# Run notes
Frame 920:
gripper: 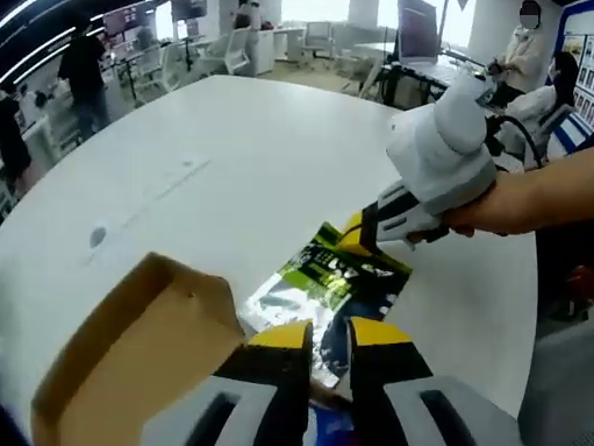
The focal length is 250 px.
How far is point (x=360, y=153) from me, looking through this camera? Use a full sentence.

From where the picture was taken, point (x=360, y=153) is about 0.417 m away.

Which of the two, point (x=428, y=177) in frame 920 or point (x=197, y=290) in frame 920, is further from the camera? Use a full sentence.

For point (x=428, y=177) in frame 920 versus point (x=197, y=290) in frame 920, the deeper object is point (x=197, y=290) in frame 920.

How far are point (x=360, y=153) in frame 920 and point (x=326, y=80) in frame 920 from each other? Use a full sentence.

The direct distance between point (x=360, y=153) in frame 920 and point (x=326, y=80) in frame 920 works out to 3.331 m.

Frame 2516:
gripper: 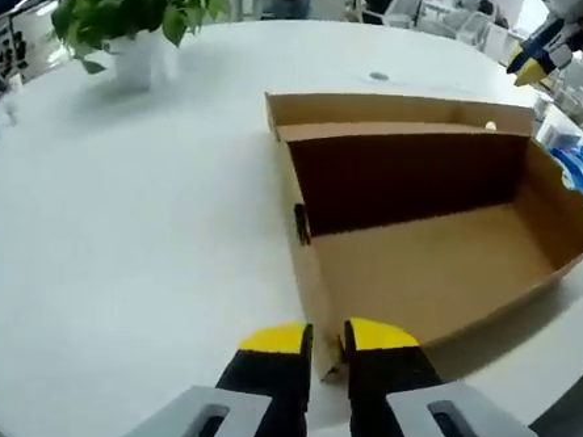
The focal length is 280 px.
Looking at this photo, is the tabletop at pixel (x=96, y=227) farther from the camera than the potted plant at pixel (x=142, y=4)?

No

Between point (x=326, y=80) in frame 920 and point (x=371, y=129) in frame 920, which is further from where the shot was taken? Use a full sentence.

For point (x=371, y=129) in frame 920 versus point (x=326, y=80) in frame 920, the deeper object is point (x=326, y=80) in frame 920.

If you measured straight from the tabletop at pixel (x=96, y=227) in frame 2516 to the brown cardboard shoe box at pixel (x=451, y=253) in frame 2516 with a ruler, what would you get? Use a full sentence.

Going straight from the tabletop at pixel (x=96, y=227) in frame 2516 to the brown cardboard shoe box at pixel (x=451, y=253) in frame 2516 covers 0.368 m.

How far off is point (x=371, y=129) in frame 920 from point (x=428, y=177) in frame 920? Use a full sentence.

Point (x=371, y=129) in frame 920 lies at a distance from point (x=428, y=177) in frame 920 of about 0.382 m.

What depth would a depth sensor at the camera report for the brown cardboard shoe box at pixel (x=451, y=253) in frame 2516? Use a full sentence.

From the lens, the brown cardboard shoe box at pixel (x=451, y=253) in frame 2516 is about 0.229 m away.

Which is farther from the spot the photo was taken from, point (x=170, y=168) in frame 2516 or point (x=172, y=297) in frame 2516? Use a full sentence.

Between point (x=170, y=168) in frame 2516 and point (x=172, y=297) in frame 2516, the object deeper in the scene is point (x=170, y=168) in frame 2516.

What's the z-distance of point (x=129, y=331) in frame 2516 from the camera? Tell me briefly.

Point (x=129, y=331) in frame 2516 is at a depth of 0.188 m.

